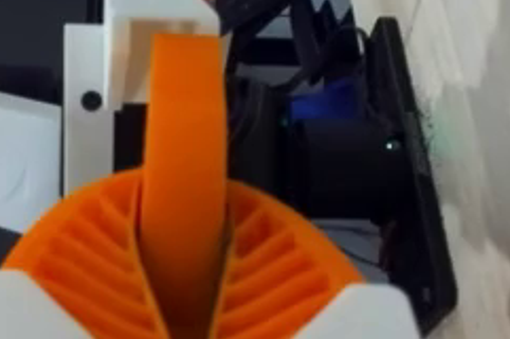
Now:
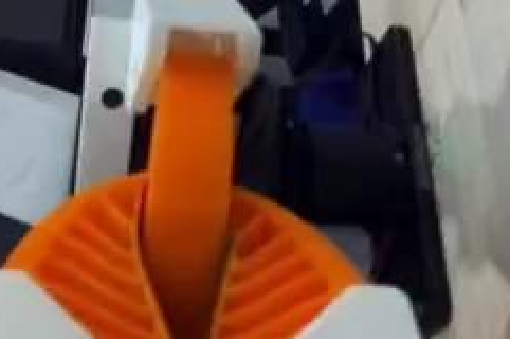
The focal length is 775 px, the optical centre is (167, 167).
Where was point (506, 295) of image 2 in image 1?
[506, 270]
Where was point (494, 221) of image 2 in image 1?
[486, 197]
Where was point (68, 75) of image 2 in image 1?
[53, 87]
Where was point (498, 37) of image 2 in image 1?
[475, 15]
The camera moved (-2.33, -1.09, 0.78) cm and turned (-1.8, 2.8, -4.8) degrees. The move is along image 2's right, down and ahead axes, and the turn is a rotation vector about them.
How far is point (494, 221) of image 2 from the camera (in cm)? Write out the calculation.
Match in image 1: (486, 197)
Lens distortion: small
Without the rotation = (486, 197) rotated by (1.8, -2.8, 4.8) degrees = (440, 197)
Parallax in x = 440 − 494 = -54 px
Pixels from centre = 440 − 167 = 273 px
Depth = (focal length × move right − pixels from centre × move ahead) / parallax = (775 × (-2.33) − 273 × 0.78) / (-54) = (-1805.75 − 212.94) / (-54) = -2018.69 / (-54) = 37.4 cm
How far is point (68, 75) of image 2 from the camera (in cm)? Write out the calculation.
Match in image 1: (53, 87)
Lens distortion: small
Without the rotation = (53, 87) rotated by (1.8, -2.8, 4.8) degrees = (22, 51)
Parallax in x = 22 − 68 = -46 px
Pixels from centre = 22 − 167 = -145 px
Depth = (focal length × move right − pixels from centre × move ahead) / parallax = (775 × (-2.33) − (-145) × 0.78) / (-46) = (-1805.75 − (-113.1)) / (-46) = -1692.65 / (-46) = 36.8 cm
